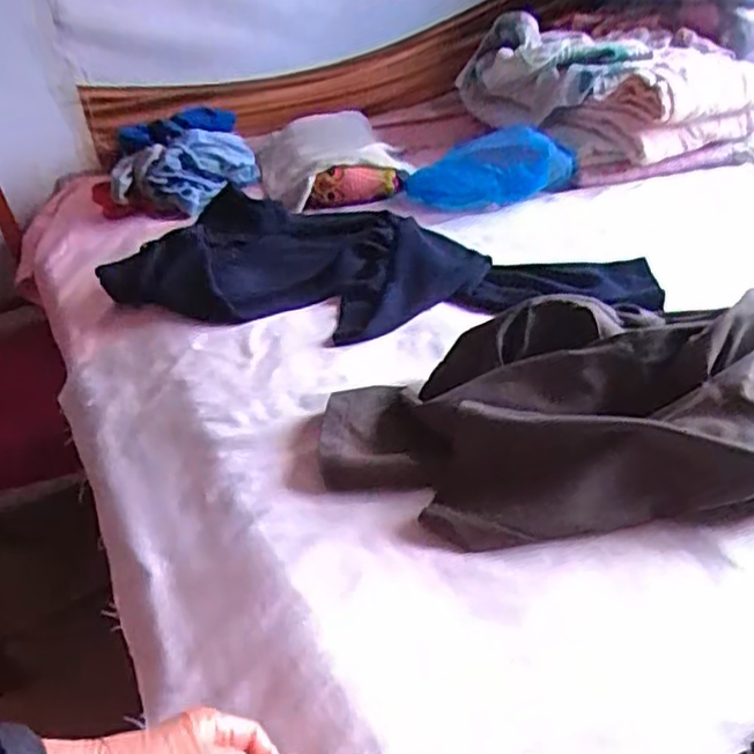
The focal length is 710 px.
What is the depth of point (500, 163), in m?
1.156
